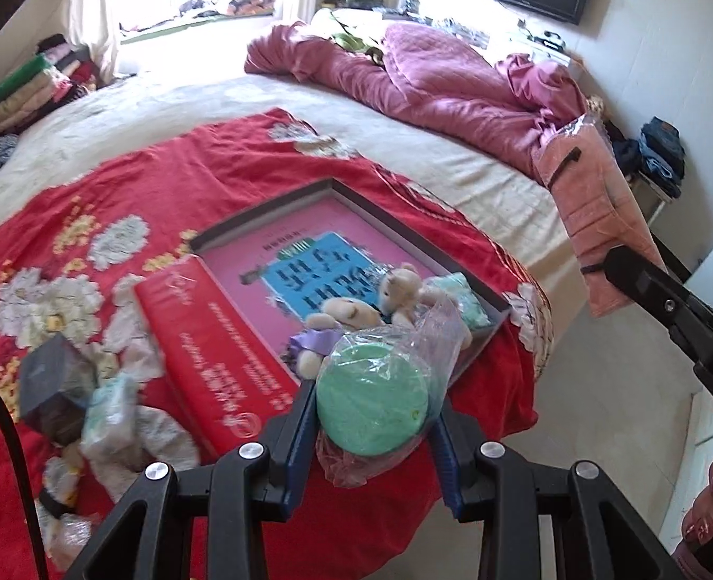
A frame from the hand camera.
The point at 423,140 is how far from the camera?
Approximately 657 mm
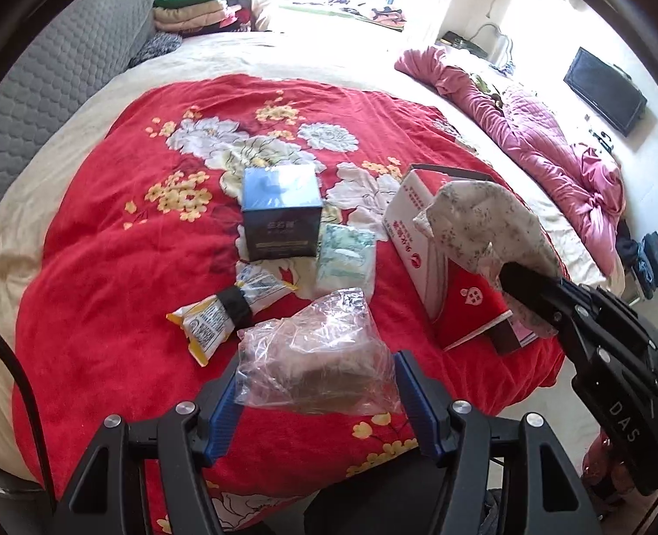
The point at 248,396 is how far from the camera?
Approximately 86 mm
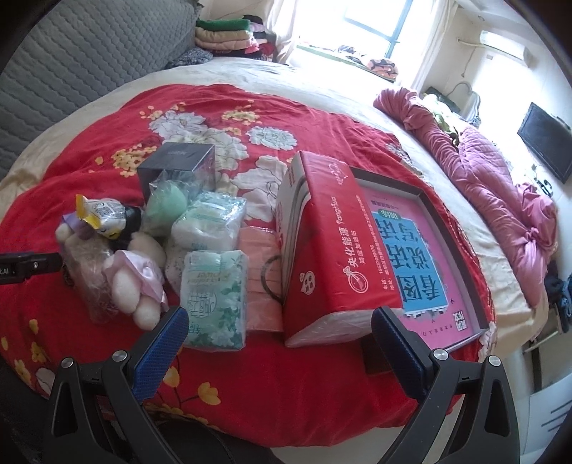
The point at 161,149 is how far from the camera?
Approximately 229 mm
